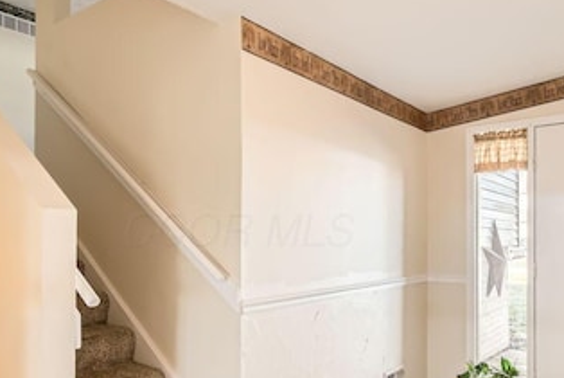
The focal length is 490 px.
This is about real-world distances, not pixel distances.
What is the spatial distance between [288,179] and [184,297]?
0.84m

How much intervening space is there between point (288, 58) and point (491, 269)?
2724mm

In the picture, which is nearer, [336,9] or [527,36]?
[336,9]

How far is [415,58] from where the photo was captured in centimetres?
321

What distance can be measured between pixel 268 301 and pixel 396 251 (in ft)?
5.32

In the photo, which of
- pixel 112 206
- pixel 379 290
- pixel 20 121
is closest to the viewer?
pixel 112 206

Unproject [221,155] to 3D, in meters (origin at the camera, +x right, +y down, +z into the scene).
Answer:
(-0.31, -0.16, 2.43)

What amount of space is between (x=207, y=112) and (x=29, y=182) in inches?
47.0

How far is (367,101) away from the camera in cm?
350

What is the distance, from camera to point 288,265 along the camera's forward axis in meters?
2.65

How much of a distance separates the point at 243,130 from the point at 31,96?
10.9 ft

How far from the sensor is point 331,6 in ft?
8.01

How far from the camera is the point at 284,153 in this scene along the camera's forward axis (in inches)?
105

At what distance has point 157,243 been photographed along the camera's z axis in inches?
105

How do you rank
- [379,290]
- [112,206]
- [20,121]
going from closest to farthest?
[112,206]
[379,290]
[20,121]

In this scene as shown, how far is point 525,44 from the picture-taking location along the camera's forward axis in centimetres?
313

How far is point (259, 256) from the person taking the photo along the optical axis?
8.02ft

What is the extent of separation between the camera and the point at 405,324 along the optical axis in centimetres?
389

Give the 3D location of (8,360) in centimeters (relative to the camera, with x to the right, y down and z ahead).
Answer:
(-85, 53, 142)

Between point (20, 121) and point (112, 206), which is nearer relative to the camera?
point (112, 206)

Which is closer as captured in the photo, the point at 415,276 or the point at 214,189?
the point at 214,189

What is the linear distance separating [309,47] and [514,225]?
9.10ft

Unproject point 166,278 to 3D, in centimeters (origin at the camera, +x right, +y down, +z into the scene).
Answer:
(-64, 49, 262)
